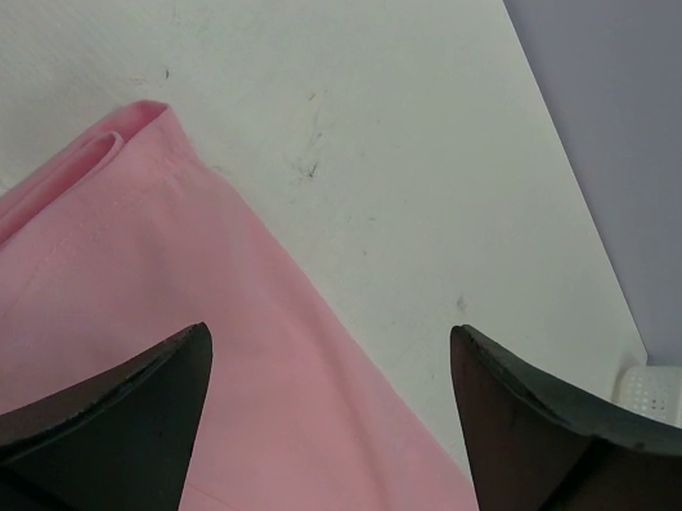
depth to the spot at pixel 212,439:
252 millimeters.
farthest of the spot at pixel 421,299 and the spot at pixel 506,407:
The spot at pixel 421,299.
the spot at pixel 421,161 observed depth:
375 millimeters.
sensor-to-spot at pixel 254,160 distance:
269 millimeters.
depth at the spot at pixel 512,255:
486 millimeters.
range the spot at pixel 260,358 to the spot at pixel 212,439:
47 millimeters.
the spot at pixel 260,358 observed depth:
273 millimeters.
